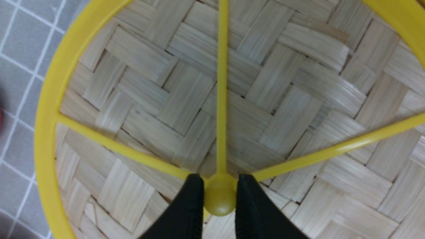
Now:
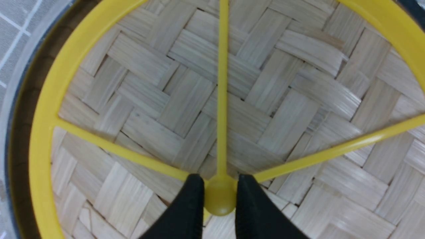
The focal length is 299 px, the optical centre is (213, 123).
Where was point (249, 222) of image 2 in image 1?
on the gripper
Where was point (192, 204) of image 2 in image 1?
on the gripper
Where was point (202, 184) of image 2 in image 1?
on the gripper
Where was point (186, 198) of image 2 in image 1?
on the gripper
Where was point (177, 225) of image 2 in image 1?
on the gripper
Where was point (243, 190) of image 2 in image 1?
on the gripper
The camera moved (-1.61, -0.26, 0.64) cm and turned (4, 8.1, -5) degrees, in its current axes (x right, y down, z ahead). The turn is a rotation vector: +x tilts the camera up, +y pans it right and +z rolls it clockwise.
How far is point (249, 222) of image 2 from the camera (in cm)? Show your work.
In image 1: it moves with the camera, so can't triangulate
Estimated depth ≈ 8.8 cm
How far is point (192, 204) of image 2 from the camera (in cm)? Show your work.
In image 1: it moves with the camera, so can't triangulate
Estimated depth ≈ 9.1 cm
